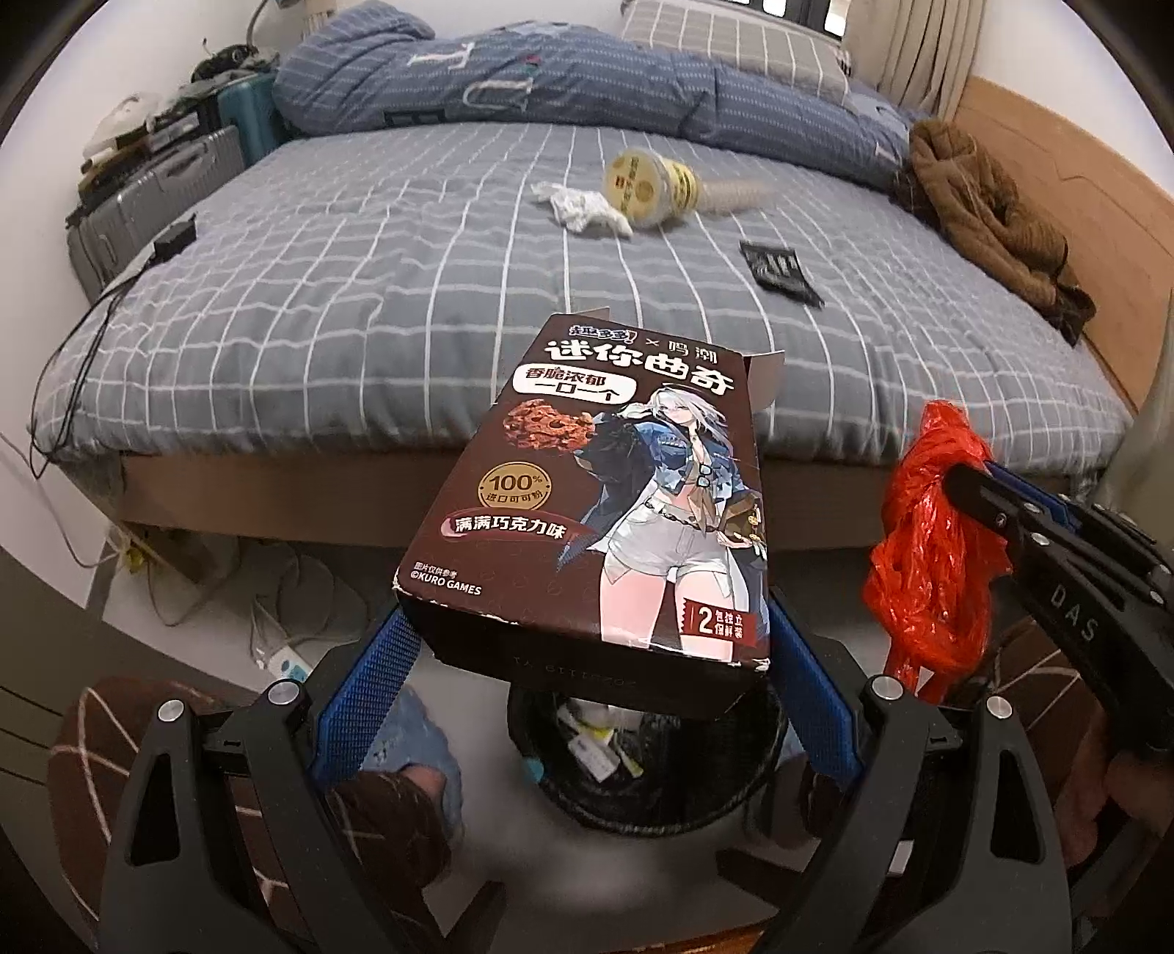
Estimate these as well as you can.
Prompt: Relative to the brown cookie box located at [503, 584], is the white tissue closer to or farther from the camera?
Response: farther

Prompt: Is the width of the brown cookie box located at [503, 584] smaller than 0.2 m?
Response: yes

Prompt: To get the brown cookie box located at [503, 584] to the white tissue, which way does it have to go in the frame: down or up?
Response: up

